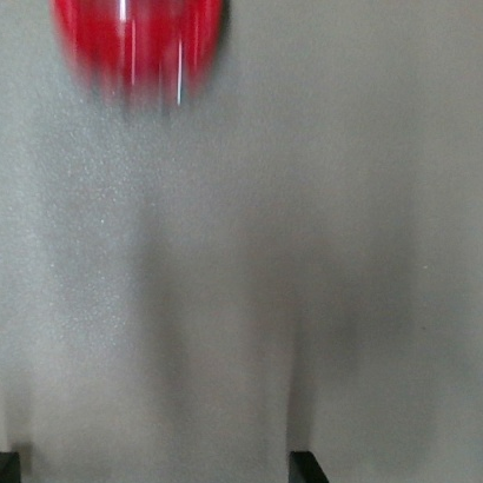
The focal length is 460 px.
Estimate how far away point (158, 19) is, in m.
0.127
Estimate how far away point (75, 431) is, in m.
0.148
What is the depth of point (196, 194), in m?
0.139
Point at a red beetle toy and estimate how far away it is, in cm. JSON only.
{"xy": [139, 46], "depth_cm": 12.9}
